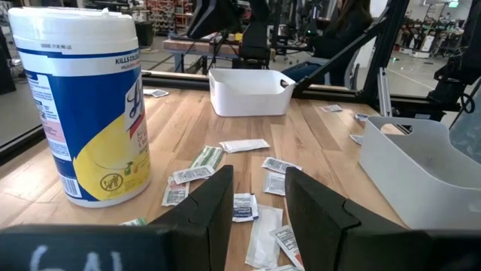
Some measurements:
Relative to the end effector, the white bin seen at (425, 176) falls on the right.
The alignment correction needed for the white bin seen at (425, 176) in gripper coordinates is 194 mm to the right and 78 mm down.
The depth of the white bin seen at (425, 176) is 271 mm.
